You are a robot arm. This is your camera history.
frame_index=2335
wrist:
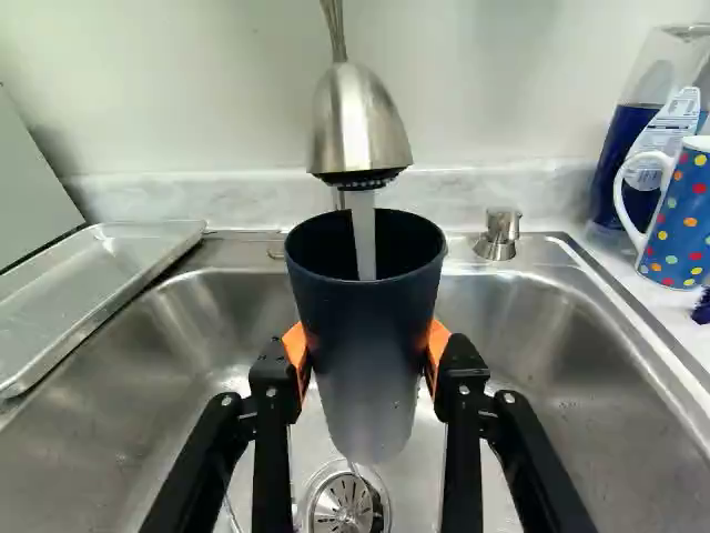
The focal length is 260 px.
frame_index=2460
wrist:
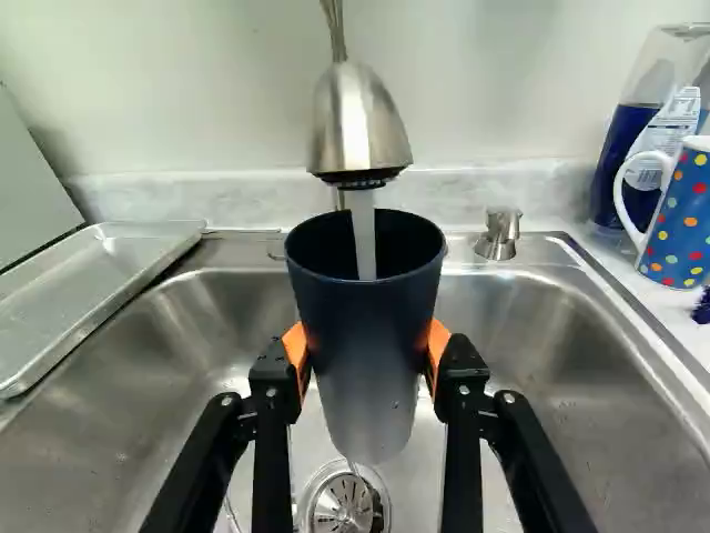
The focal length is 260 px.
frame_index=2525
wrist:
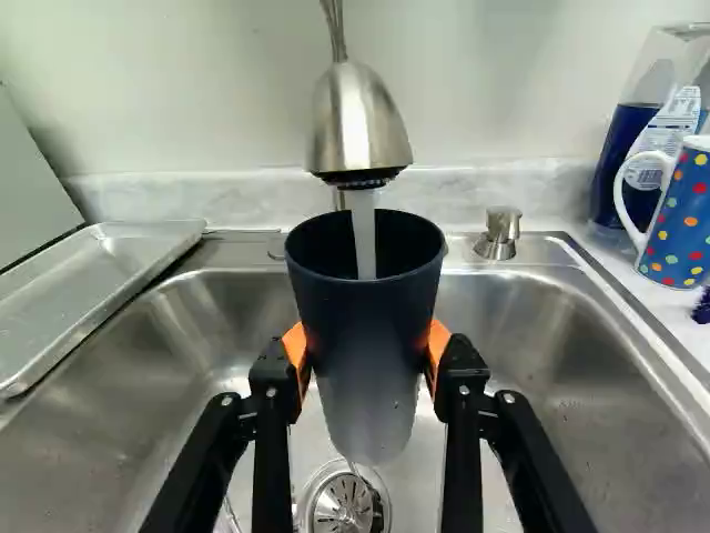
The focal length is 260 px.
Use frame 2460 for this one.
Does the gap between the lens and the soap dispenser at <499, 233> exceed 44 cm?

No

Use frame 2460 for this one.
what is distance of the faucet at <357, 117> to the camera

About 12 cm

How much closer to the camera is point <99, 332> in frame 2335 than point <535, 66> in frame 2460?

5 cm

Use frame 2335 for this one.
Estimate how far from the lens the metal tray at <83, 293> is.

About 35 cm

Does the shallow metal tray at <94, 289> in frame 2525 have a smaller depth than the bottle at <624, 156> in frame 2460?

No

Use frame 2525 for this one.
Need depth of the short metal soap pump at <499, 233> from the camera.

About 34 cm

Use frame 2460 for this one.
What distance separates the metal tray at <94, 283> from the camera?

About 37 cm

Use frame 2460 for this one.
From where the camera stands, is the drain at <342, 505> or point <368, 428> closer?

Point <368, 428>

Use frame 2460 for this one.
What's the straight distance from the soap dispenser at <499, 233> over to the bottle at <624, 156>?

About 16 cm

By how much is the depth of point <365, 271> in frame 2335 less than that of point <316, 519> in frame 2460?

17 cm

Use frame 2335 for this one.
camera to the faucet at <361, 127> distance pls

About 12 cm

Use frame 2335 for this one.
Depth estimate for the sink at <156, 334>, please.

About 35 cm

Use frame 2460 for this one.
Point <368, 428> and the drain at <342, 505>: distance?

About 28 cm

